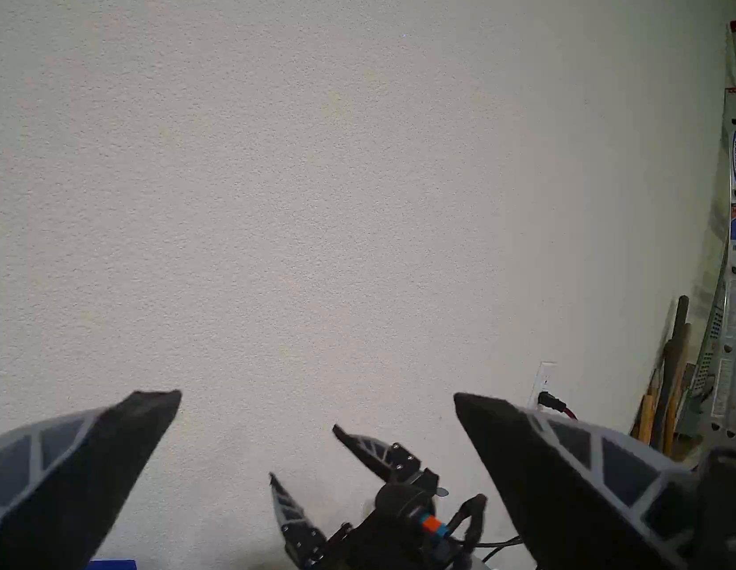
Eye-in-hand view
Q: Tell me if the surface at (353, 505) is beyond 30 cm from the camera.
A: yes
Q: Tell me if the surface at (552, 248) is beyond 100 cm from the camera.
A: no
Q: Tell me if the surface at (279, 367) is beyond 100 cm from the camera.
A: no
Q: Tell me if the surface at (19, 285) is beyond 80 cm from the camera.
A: no
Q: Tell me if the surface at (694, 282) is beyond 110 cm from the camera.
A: yes
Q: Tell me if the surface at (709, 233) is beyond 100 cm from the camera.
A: yes
